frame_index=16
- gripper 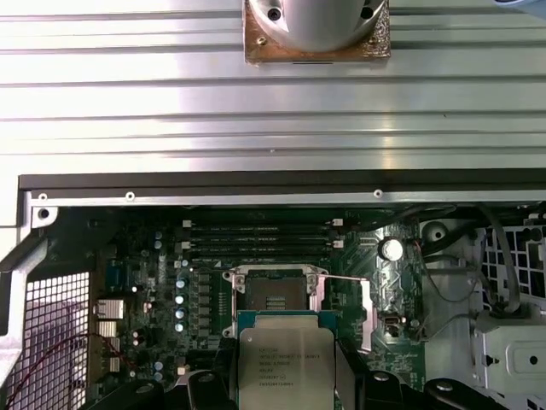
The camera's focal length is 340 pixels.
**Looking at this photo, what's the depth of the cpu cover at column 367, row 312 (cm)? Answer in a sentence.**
The camera sees the cpu cover at column 367, row 312 at a depth of 27.4 cm.

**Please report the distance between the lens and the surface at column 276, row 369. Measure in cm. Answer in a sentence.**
The estimated depth of the surface at column 276, row 369 from the camera is 14.8 cm.

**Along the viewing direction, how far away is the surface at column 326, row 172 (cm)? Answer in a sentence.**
The camera is separated from the surface at column 326, row 172 by 18.6 cm.

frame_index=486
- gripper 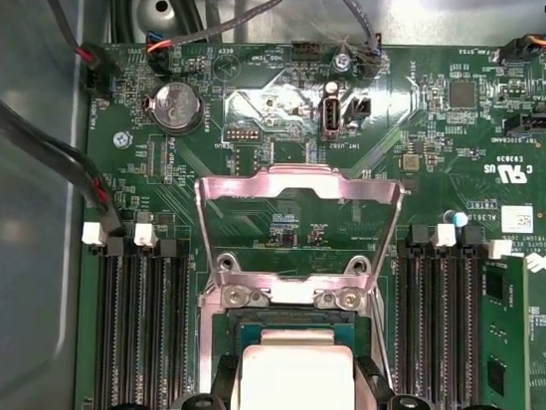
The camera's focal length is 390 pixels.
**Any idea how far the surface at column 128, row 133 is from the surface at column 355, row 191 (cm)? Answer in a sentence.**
The surface at column 128, row 133 and the surface at column 355, row 191 are 10.7 cm apart.

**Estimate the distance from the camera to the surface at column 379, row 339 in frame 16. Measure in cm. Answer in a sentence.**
The image puts the surface at column 379, row 339 in frame 16 at a depth of 32.4 cm.

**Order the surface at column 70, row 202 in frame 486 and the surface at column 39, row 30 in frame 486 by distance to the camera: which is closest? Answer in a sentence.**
Of the surface at column 70, row 202 in frame 486 and the surface at column 39, row 30 in frame 486, the camera is closer to the surface at column 39, row 30 in frame 486.

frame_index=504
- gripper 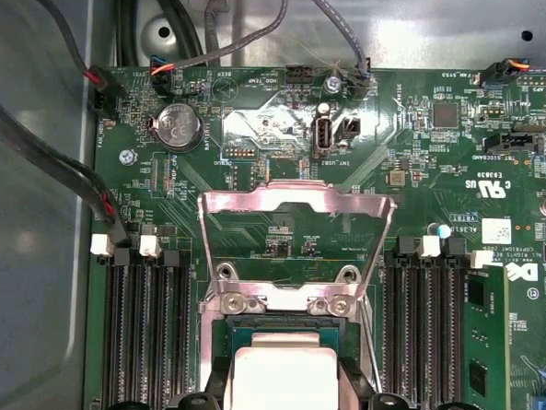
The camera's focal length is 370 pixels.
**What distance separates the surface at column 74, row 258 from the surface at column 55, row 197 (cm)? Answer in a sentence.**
The direct distance between the surface at column 74, row 258 and the surface at column 55, row 197 works out to 3.0 cm.

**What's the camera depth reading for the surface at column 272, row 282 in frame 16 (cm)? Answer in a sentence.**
Looking through the camera, the surface at column 272, row 282 in frame 16 is about 32.7 cm away.

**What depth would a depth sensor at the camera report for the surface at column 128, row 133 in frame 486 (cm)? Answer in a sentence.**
The depth of the surface at column 128, row 133 in frame 486 is 17.0 cm.

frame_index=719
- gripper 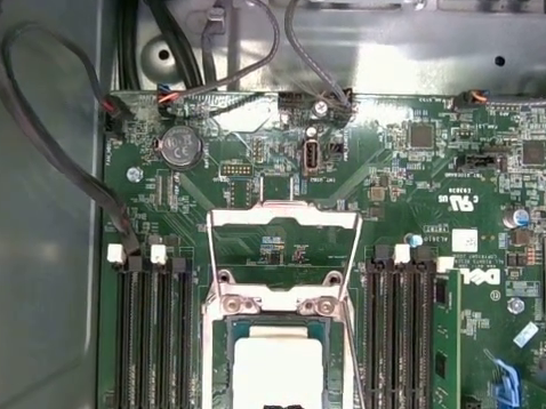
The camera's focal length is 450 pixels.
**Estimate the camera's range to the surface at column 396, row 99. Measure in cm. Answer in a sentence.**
Relative to the camera, the surface at column 396, row 99 sits at a depth of 23.7 cm.

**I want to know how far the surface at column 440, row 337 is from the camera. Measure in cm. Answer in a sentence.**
In this image, the depth of the surface at column 440, row 337 is roughly 21.1 cm.

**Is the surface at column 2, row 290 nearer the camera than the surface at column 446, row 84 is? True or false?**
true

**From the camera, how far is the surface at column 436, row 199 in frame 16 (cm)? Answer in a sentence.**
The image puts the surface at column 436, row 199 in frame 16 at a depth of 18.6 cm.

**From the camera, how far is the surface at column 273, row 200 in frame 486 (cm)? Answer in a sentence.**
In camera coordinates, the surface at column 273, row 200 in frame 486 has a depth of 16.7 cm.

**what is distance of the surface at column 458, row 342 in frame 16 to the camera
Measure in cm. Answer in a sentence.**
Seen from the camera, the surface at column 458, row 342 in frame 16 lies at a depth of 33.7 cm.

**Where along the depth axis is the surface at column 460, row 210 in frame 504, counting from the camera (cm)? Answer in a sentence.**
The camera is separated from the surface at column 460, row 210 in frame 504 by 16.6 cm.

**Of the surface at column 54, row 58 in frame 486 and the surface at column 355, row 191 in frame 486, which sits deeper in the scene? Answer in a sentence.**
Between the surface at column 54, row 58 in frame 486 and the surface at column 355, row 191 in frame 486, the one lying at greater depth is the surface at column 54, row 58 in frame 486.

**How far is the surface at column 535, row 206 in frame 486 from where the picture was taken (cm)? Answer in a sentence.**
The image puts the surface at column 535, row 206 in frame 486 at a depth of 16.4 cm.

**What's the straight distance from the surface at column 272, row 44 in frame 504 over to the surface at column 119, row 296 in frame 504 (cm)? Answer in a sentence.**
Taking depth into account, the surface at column 272, row 44 in frame 504 and the surface at column 119, row 296 in frame 504 are 14.2 cm apart.

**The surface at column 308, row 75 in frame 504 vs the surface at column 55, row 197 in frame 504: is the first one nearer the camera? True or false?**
false

